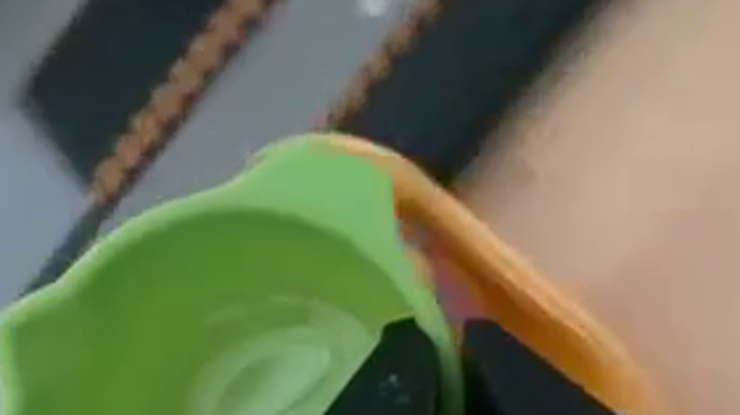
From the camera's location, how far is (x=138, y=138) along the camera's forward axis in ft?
5.591

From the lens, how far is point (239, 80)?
5.292 feet

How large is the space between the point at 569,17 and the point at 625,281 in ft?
0.298

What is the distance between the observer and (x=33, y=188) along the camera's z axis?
1.831 m

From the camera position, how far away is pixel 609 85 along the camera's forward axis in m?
0.288

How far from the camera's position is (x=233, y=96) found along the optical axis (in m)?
1.607

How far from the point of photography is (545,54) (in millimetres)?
292

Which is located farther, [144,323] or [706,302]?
[706,302]

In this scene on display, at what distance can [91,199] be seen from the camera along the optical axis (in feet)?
5.621

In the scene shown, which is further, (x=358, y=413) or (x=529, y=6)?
(x=529, y=6)

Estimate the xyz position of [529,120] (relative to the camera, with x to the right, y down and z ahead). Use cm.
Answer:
(5.6, -3.0, 29.9)

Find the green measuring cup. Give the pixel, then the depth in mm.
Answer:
[199,376], 131 mm

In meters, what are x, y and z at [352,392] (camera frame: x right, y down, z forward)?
(-0.002, 0.018, 0.082)

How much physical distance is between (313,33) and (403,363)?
1508 millimetres

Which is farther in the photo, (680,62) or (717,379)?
(680,62)

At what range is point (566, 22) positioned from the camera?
289mm

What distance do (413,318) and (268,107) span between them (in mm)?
1472

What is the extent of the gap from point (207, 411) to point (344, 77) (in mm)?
1376
